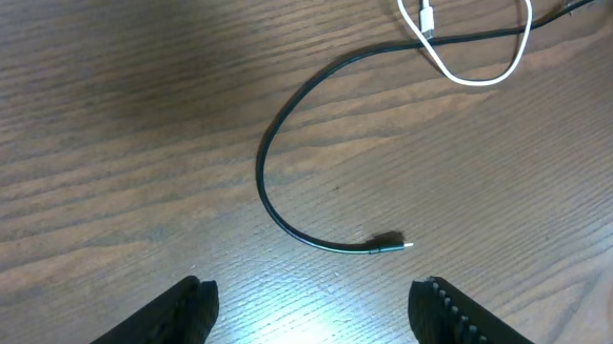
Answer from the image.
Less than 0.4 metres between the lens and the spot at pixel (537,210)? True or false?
True.
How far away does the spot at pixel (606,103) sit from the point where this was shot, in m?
0.304 metres.
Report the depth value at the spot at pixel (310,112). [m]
0.247 metres.
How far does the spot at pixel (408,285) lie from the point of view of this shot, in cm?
25.2 centimetres.
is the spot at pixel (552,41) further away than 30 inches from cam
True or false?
False.
